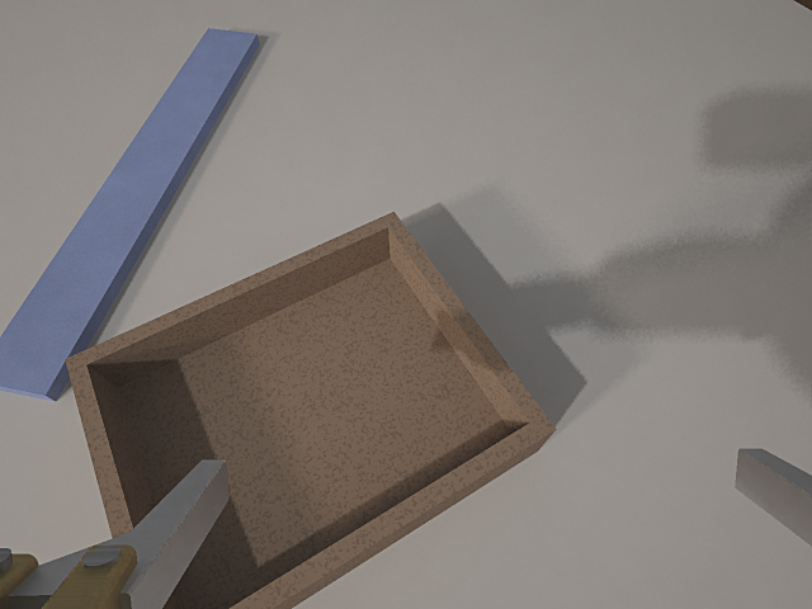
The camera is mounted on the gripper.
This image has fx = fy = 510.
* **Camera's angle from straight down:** 31 degrees
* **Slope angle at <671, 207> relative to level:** 0 degrees
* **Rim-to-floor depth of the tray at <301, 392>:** 2.1 centimeters
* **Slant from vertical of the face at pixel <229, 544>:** 90 degrees
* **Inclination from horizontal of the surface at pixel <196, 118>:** 0 degrees
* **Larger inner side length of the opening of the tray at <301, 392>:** 11.7 centimeters
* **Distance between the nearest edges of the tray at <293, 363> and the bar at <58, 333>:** 1.6 centimeters
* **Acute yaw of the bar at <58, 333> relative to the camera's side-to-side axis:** 79 degrees
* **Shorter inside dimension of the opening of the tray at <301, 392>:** 9.2 centimeters
